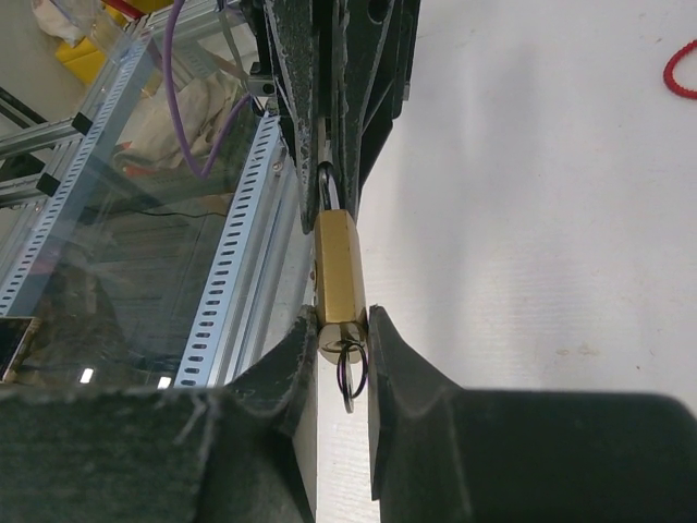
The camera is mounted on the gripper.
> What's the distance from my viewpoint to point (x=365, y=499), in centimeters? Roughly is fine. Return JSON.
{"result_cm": 27}
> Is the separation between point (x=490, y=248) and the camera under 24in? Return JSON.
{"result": true}
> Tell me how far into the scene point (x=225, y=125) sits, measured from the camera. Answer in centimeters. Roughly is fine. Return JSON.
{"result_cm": 52}
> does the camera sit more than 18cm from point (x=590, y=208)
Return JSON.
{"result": true}
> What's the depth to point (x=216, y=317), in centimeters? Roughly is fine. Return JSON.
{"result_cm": 40}
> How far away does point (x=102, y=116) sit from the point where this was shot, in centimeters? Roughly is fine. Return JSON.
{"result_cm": 70}
